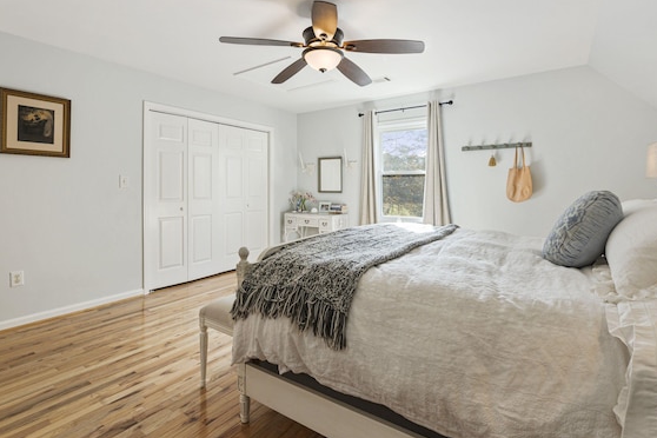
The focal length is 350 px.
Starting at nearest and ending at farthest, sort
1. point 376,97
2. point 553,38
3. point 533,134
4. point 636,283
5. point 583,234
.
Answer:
point 636,283, point 583,234, point 553,38, point 533,134, point 376,97

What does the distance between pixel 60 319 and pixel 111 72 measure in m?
2.40

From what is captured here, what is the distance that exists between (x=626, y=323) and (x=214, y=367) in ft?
7.13

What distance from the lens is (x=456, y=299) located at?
3.83ft

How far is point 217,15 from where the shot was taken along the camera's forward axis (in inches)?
101

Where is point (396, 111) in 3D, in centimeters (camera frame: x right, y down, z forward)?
(93, -147, 473)

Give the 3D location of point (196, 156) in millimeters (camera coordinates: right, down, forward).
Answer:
(-1636, -778, 4339)

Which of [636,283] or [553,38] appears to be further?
[553,38]

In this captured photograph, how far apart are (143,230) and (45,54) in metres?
1.79

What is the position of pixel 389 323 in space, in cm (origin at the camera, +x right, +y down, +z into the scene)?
(22, 38, 125)

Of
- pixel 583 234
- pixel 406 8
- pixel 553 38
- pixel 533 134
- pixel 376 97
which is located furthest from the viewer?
pixel 376 97

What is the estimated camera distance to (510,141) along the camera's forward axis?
393cm

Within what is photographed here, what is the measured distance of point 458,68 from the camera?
3.59 metres

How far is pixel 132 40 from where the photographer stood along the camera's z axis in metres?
3.01

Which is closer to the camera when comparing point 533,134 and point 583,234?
point 583,234

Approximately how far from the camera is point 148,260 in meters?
3.90

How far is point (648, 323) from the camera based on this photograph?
2.80 feet

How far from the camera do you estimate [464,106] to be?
4.19m

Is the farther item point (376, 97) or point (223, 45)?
point (376, 97)

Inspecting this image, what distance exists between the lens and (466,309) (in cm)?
113

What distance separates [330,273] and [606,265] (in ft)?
4.03

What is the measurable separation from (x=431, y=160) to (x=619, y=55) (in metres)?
2.00

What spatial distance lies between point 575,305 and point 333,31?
2.11m
